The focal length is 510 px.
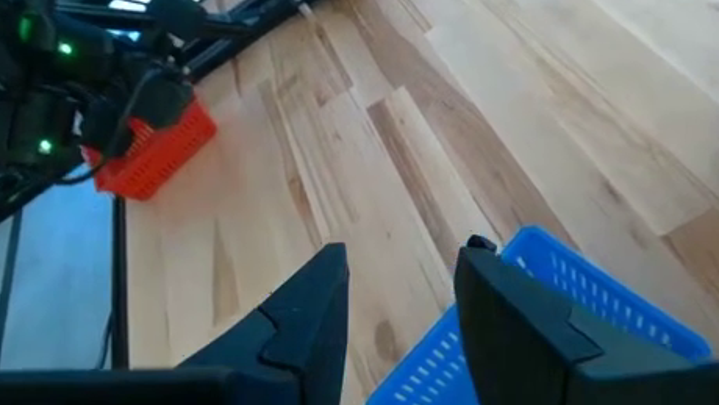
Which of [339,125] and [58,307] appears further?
[58,307]

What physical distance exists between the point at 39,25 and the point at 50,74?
0.126 feet

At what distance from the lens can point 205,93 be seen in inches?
25.80

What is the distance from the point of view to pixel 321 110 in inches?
21.19

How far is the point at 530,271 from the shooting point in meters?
0.335

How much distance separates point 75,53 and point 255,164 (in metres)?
0.202

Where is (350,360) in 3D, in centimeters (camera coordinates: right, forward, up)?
(-0.7, 39.0, -11.9)

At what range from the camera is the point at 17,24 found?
14.48 inches

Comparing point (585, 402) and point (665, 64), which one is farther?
point (665, 64)

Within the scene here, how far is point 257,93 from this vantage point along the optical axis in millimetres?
604

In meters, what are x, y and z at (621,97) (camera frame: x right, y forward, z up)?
(0.201, 0.386, 0.081)

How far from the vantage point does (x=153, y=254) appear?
0.553 meters

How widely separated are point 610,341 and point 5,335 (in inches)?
102.12

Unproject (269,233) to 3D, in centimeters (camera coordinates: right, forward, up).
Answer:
(-8.6, 48.9, -2.9)

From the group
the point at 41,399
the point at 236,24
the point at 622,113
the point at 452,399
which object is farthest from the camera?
the point at 236,24

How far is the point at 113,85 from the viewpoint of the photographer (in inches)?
18.00

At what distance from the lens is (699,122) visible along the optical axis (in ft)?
1.154

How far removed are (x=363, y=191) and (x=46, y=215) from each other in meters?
2.479

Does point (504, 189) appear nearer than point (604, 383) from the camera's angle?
No

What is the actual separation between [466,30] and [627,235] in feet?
0.839

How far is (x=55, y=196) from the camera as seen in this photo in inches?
97.50

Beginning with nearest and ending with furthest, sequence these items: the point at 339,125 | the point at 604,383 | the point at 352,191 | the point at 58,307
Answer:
1. the point at 604,383
2. the point at 352,191
3. the point at 339,125
4. the point at 58,307

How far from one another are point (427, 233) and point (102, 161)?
1.088ft
